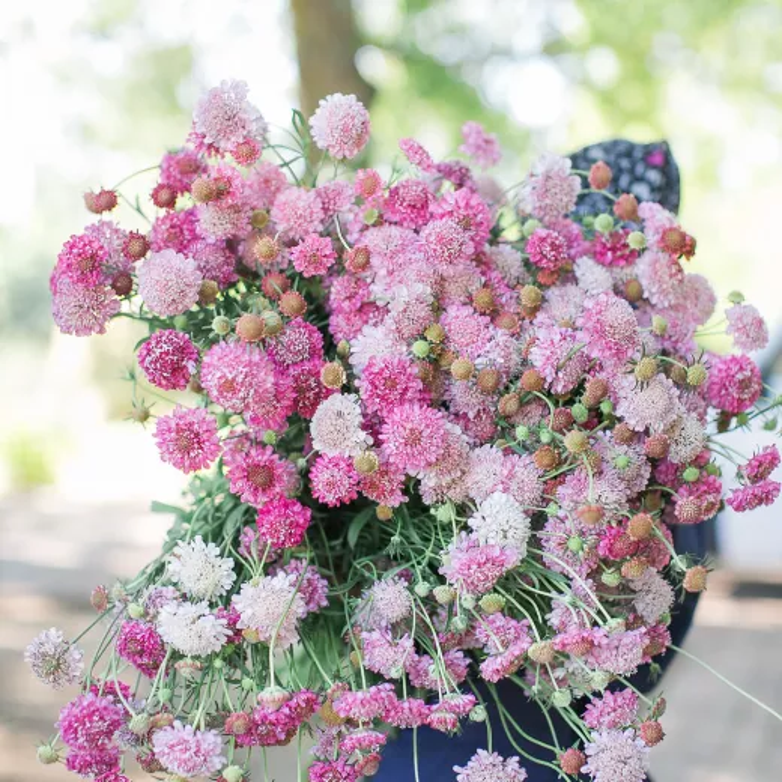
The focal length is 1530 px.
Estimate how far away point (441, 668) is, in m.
1.029
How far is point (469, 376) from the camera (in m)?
1.068
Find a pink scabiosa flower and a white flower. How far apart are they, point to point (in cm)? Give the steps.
Pink scabiosa flower: pixel (477, 564), depth ≈ 102.4 cm
White flower: pixel (271, 609), depth ≈ 102.7 cm
Gap across the image ≈ 14.2 cm
Depth gap = 102.7 - 102.4 = 0.3 cm
Total distance = √(gap across the image² + depth gap²) = √(14.2² + 0.3²) = 14.2 cm
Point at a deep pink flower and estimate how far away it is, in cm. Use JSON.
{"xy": [259, 472], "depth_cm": 105.4}
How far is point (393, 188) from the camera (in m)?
1.129
